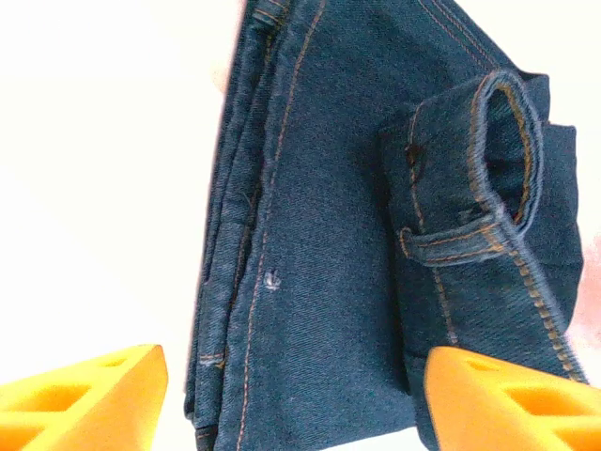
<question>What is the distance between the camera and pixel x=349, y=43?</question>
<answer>19.7 cm</answer>
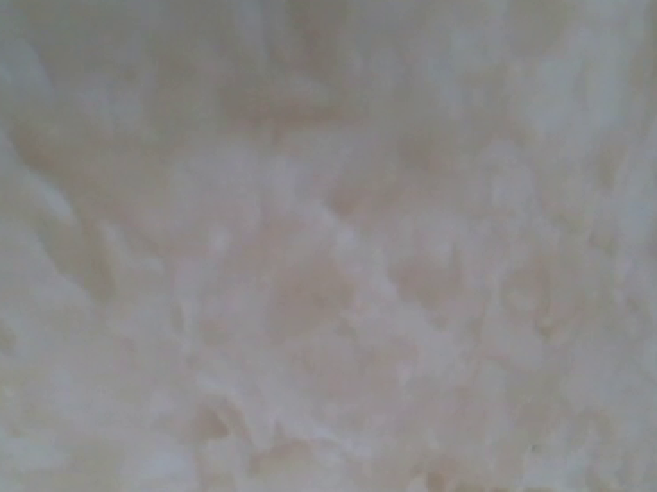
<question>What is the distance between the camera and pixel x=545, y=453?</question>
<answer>29.1 cm</answer>
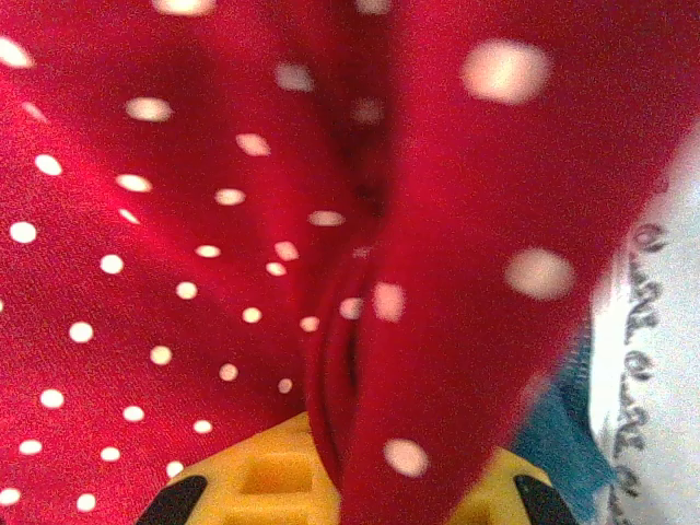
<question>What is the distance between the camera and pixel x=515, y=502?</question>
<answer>5.7 cm</answer>
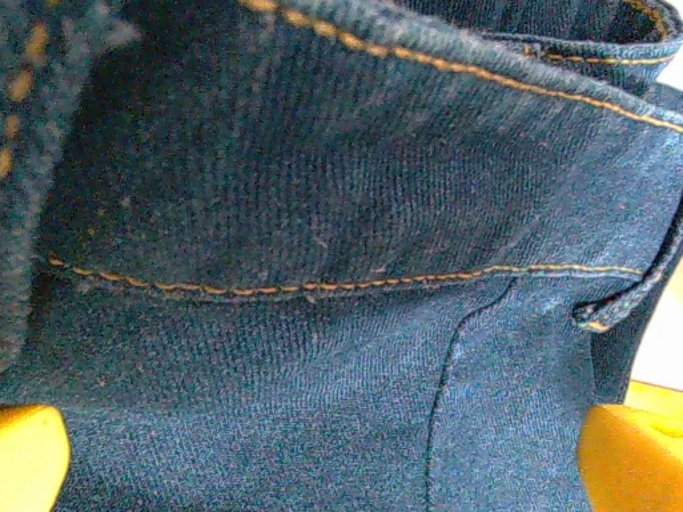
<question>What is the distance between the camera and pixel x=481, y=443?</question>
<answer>15.4 cm</answer>
